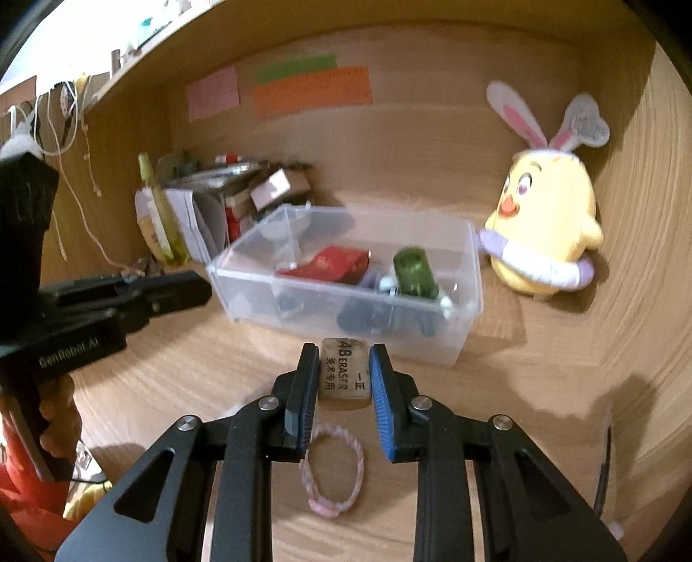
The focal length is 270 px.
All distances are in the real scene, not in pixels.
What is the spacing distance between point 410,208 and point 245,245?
0.856ft

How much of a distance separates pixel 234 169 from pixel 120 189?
29.7 centimetres

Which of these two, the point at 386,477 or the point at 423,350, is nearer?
the point at 386,477

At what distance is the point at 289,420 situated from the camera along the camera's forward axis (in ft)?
0.236

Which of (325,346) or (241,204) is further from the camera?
(241,204)

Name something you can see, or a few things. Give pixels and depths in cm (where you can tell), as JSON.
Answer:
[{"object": "worktop", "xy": [537, 410], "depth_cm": 16.6}, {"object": "pink-and-white braided bracelet", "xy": [334, 471]}]

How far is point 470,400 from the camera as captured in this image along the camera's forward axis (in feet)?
0.627

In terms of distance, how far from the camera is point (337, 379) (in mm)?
112

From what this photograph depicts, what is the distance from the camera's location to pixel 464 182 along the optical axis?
34.8 cm

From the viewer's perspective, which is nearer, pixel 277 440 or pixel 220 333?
pixel 277 440

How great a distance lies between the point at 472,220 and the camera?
1.238 feet

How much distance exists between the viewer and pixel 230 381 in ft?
0.758

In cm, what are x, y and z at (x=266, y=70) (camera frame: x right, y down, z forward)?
(-12.6, -36.4, 32.6)

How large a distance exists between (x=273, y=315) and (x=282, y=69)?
0.388m

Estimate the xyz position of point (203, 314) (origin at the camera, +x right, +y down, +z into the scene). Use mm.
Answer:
(-181, 36, 316)

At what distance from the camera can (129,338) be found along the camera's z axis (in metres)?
0.287

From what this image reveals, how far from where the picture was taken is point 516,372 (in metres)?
0.202

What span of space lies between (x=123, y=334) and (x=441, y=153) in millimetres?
410
